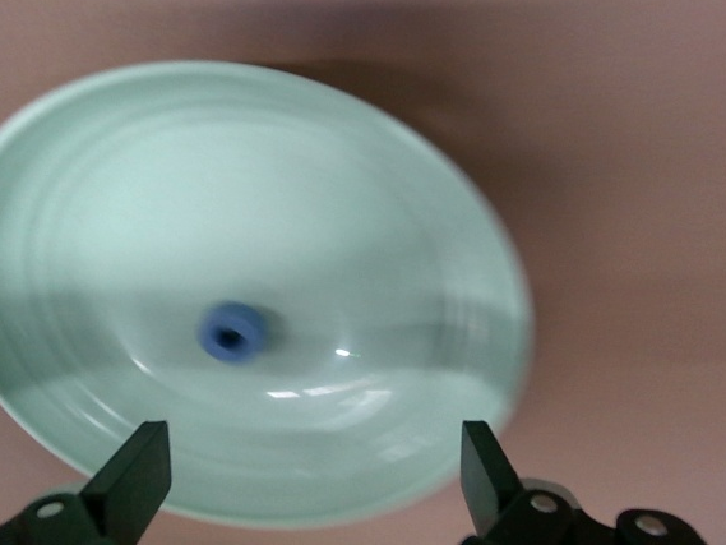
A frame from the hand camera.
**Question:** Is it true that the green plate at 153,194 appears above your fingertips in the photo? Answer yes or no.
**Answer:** Yes

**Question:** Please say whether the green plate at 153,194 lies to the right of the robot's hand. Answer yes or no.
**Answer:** No

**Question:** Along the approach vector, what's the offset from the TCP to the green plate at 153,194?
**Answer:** About 1.2 centimeters

